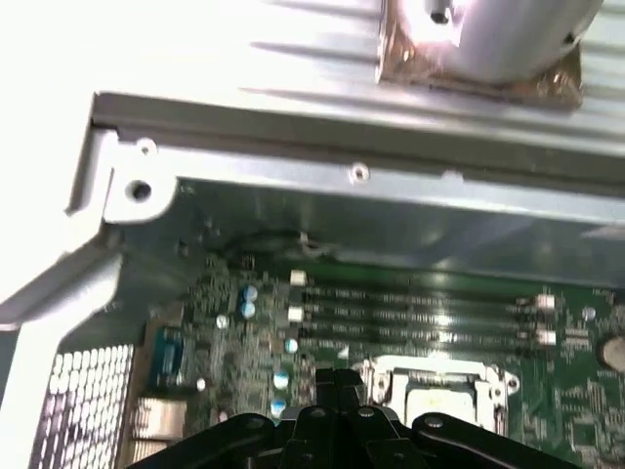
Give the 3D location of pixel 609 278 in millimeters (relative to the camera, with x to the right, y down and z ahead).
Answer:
(173, 23, 221)

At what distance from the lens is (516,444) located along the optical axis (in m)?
0.097

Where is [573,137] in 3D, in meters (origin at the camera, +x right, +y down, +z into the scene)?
(0.206, -0.079, 0.299)

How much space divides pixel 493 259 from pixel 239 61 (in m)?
0.225

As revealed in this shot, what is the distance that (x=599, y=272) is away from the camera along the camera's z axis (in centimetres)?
20.6

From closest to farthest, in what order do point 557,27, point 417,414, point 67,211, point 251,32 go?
point 67,211
point 417,414
point 557,27
point 251,32

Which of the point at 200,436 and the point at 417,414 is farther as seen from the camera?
the point at 417,414

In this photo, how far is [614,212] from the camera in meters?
0.095

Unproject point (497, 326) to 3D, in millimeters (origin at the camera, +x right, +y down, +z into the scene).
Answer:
(115, 54, 236)

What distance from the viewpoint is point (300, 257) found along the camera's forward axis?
235mm

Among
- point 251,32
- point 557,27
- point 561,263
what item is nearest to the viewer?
point 561,263

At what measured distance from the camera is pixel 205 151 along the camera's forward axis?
9.0 cm

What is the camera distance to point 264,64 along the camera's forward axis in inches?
11.45

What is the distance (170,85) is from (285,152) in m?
0.229

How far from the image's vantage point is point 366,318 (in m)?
0.232

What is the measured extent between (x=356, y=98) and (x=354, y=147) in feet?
0.716

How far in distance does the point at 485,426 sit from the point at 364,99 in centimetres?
23.3

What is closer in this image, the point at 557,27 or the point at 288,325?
the point at 288,325

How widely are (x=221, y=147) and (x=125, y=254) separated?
1.58 inches

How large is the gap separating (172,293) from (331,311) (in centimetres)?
9.9

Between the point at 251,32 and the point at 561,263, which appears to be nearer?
the point at 561,263

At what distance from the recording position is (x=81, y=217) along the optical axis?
0.286ft

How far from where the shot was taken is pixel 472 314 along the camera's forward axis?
0.237m
